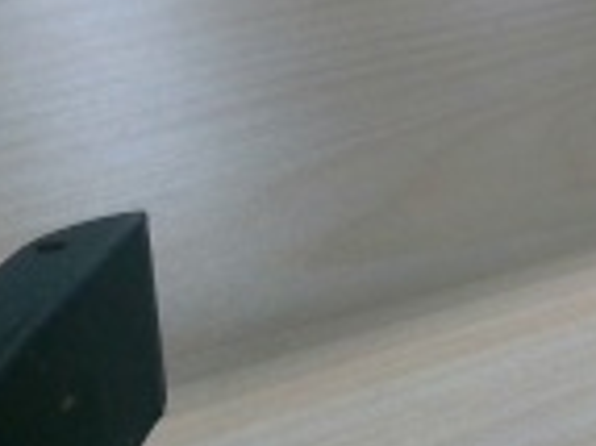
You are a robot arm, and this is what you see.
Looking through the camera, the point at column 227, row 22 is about 0.308 meters away.
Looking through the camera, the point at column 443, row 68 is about 0.281 meters away.
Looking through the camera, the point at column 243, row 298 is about 0.221 meters away.
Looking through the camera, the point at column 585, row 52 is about 0.283 meters away.
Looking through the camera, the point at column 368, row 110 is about 0.269 meters away.
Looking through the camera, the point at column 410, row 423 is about 0.191 meters away.
